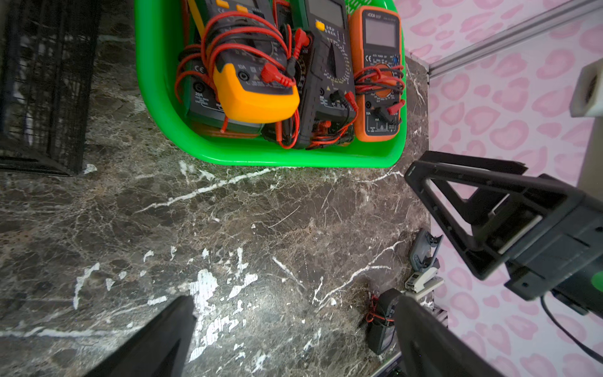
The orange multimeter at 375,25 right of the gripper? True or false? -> True.
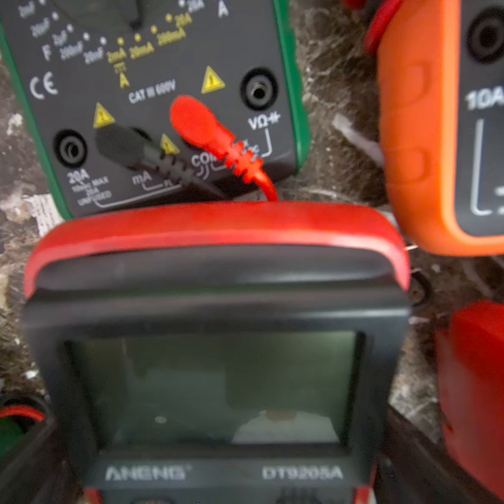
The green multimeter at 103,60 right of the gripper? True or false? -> False.
